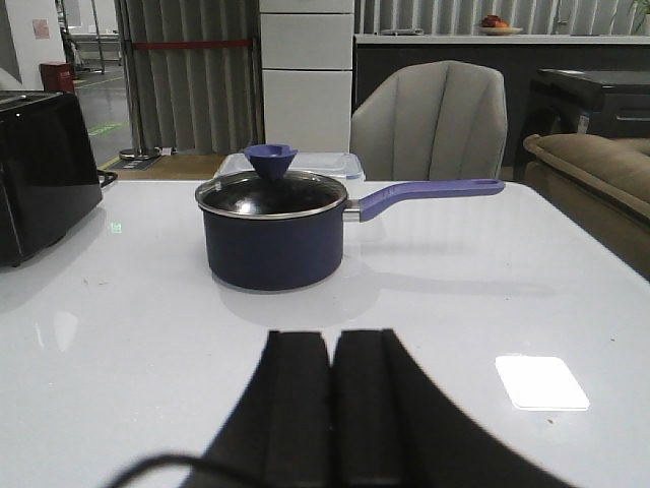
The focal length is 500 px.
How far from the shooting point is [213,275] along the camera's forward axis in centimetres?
57.6

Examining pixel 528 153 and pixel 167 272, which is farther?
pixel 528 153

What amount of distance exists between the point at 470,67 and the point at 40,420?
144.7 cm

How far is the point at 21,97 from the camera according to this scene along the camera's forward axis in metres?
0.669

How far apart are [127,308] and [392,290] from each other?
276mm

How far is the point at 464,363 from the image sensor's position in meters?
0.428

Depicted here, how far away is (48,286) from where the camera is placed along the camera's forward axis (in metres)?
0.551

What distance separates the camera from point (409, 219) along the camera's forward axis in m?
0.742

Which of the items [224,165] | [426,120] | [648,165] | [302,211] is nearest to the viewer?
[302,211]

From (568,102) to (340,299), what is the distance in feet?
5.590

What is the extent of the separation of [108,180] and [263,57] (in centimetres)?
244.7

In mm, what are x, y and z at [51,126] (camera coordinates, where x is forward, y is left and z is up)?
(636, 341, 133)

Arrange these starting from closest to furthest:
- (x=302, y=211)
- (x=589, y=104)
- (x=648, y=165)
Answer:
(x=302, y=211), (x=648, y=165), (x=589, y=104)

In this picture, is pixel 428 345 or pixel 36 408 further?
pixel 428 345

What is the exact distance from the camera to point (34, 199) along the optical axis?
59.6 cm

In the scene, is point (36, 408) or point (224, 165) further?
point (224, 165)

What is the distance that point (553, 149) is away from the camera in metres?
1.554

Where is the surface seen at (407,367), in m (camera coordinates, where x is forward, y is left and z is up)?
(0.098, -0.017, -0.026)

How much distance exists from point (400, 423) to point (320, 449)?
0.016m

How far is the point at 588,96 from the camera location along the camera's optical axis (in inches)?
68.72

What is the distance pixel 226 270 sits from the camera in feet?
1.785

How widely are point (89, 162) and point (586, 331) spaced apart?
2.202 ft

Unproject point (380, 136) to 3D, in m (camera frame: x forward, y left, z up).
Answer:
(1.567, -0.184, 0.299)
